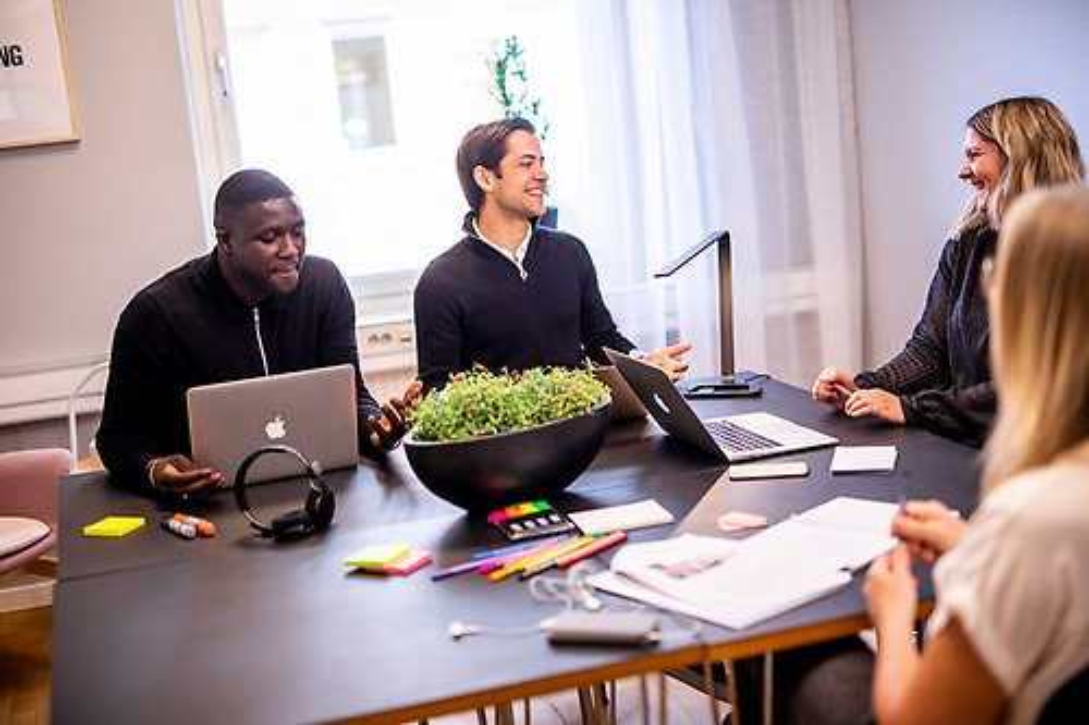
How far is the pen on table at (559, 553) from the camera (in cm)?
158.9
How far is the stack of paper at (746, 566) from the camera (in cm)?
149.1
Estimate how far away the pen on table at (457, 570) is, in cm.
160.1
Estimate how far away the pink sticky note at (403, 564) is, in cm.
163.8
